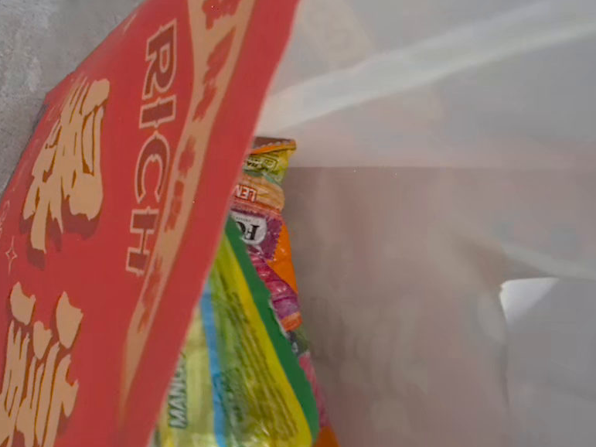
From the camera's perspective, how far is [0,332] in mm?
148

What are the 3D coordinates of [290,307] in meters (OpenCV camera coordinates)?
(-0.006, 0.033, 0.232)

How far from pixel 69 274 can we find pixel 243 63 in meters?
0.065

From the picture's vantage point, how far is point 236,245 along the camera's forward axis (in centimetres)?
18.8

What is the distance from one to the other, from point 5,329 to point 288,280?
121mm

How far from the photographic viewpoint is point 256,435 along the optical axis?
0.546 feet

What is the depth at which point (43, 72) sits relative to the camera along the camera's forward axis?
0.978 ft

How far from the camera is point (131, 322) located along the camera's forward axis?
0.084m

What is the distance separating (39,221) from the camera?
0.144m

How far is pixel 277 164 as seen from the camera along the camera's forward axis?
0.778 feet

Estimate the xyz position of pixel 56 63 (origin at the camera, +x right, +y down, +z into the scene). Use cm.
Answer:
(-15.3, -9.6, 30.3)

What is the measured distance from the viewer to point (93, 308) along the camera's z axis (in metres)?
0.097

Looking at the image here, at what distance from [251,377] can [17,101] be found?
0.747 ft

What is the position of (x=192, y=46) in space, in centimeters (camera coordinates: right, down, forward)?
(-1.8, -2.9, 8.9)

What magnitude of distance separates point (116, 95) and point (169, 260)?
4.9 cm

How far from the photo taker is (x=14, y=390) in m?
0.123
